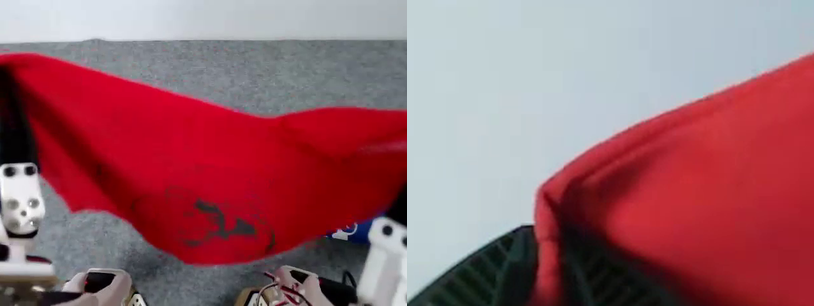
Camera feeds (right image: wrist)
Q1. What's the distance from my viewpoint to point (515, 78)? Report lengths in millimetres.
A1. 551 mm

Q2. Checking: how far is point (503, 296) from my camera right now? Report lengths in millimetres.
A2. 110 mm

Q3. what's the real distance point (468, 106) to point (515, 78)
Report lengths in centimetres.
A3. 5.2 cm

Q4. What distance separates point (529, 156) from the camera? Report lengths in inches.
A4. 22.1 in

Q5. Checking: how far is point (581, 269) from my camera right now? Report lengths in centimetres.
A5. 11.6 cm

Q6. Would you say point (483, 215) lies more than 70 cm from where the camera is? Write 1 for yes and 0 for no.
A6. 0

